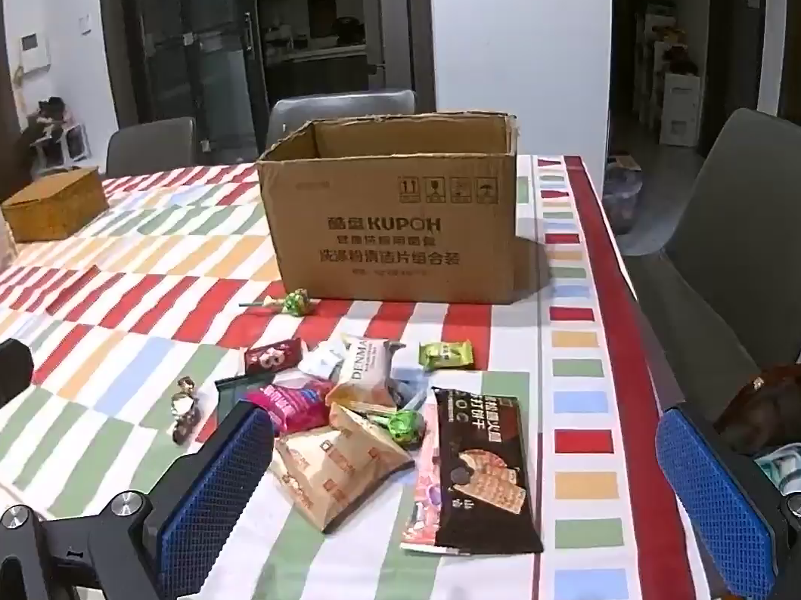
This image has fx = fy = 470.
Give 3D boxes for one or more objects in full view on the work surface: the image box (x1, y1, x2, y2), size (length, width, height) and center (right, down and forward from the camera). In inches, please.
black snack bag: [433, 388, 543, 554]; [4.1, 2.1, 1.0]; [1.9, 4.1, 10.5] in

